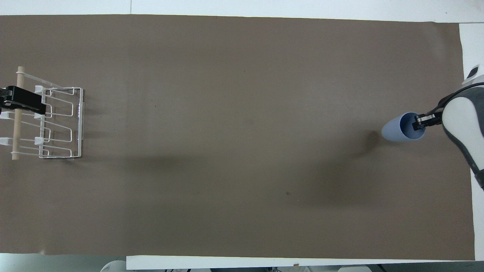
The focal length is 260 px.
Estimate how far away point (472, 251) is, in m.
0.82
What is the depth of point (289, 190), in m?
0.84
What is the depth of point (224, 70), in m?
0.88
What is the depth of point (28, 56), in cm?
87.9
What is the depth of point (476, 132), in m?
0.41
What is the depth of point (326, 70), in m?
0.88
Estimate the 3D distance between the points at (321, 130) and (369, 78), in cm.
24.7
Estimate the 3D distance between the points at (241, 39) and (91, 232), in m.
0.80
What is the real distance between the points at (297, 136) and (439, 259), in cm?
59.3
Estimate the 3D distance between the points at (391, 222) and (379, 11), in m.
0.71
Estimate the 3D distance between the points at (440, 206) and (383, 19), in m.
0.65
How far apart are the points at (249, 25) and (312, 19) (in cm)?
21.9
